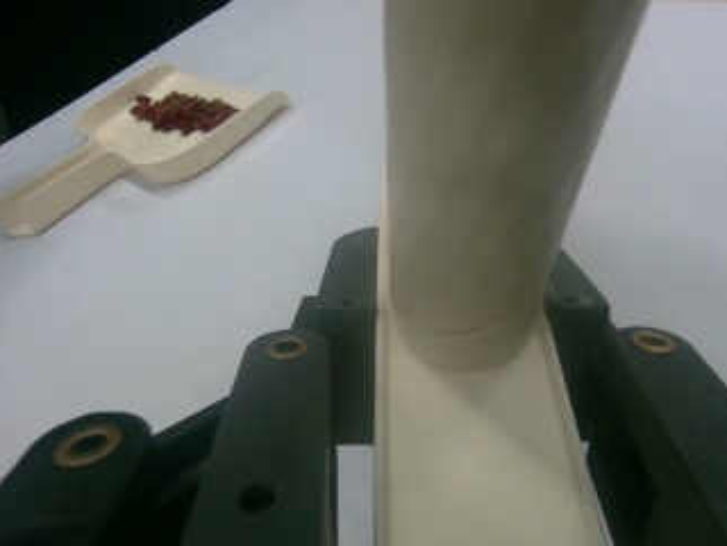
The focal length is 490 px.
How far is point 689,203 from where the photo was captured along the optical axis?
17.7cm

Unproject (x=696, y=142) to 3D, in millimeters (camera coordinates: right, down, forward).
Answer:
(141, -55, 196)

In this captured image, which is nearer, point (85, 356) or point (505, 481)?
point (505, 481)

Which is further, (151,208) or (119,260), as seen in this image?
(151,208)

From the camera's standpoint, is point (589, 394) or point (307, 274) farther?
point (307, 274)

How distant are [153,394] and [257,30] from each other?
15.13 inches

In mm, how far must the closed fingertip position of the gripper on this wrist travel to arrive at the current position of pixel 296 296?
113

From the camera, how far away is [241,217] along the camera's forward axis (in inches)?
10.64

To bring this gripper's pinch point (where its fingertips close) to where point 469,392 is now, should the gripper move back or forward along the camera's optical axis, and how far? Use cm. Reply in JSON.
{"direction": "back", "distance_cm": 3.5}

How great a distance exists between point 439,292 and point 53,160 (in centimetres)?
43.3

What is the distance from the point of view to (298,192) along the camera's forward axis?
10.54 inches

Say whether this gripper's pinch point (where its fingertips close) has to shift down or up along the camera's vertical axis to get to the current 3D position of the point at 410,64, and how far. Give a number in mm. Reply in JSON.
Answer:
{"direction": "up", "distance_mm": 33}

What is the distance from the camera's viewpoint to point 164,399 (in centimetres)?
20.1

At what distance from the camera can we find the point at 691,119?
0.207 metres

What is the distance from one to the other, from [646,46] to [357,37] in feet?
0.702

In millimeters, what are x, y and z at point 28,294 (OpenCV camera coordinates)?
(-186, 12, 290)

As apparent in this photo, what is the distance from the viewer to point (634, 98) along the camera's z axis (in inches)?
8.98

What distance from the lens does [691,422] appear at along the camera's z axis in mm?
56

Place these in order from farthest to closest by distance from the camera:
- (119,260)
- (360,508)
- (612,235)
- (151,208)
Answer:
1. (151,208)
2. (119,260)
3. (612,235)
4. (360,508)

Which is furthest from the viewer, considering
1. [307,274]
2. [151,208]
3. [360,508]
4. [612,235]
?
[151,208]

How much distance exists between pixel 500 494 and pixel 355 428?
0.093ft

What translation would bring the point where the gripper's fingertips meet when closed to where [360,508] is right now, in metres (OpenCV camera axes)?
(-0.019, 0.062, 0.036)

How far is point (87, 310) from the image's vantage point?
0.260 meters

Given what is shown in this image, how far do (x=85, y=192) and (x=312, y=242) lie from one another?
0.647 feet

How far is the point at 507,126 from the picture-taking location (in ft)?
0.184

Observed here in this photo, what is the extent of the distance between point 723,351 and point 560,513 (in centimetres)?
11.2

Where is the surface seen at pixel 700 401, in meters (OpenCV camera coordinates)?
(0.043, 0.017, 0.060)
